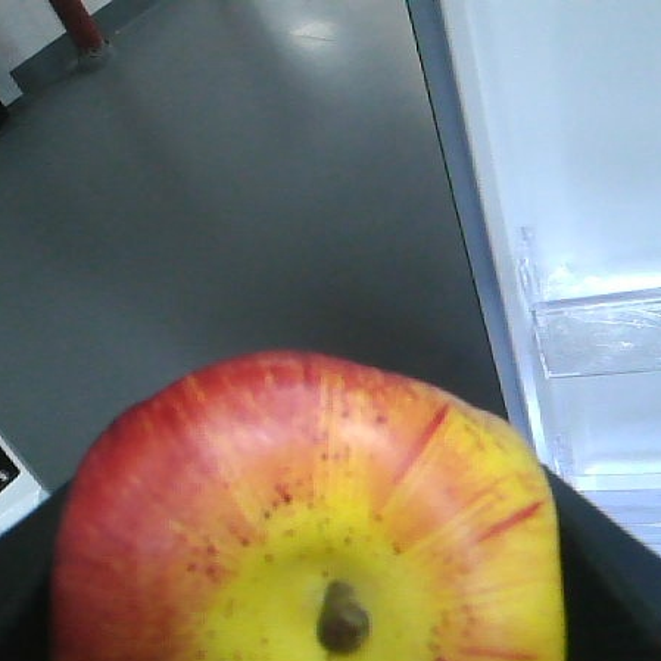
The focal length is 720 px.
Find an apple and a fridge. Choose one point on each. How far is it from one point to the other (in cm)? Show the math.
Apple: pixel (301, 529), depth: about 7.9 cm
Fridge: pixel (617, 136), depth: about 45.4 cm
Offset in the image plane: about 23.2 cm
Depth offset = 45.4 - 7.9 = 37.5 cm
Total distance = sqrt(offset in the image plane^2 + depth offset^2) = sqrt(23.2^2 + 37.5^2) = 44.1 cm
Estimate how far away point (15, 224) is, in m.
2.49
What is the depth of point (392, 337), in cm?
156.9
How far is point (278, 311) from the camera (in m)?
1.75
